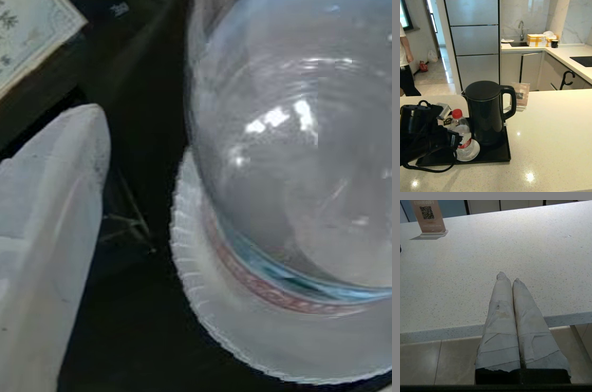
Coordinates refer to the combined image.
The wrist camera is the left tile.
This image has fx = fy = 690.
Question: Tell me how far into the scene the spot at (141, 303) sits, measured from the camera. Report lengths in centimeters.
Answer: about 23.9cm

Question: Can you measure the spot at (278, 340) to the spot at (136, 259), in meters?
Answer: about 0.053m

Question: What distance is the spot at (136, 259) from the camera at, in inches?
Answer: about 9.1in

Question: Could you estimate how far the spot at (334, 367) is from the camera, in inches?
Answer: about 8.5in

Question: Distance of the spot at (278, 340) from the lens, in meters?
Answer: about 0.222m

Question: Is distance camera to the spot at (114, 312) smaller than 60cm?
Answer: yes

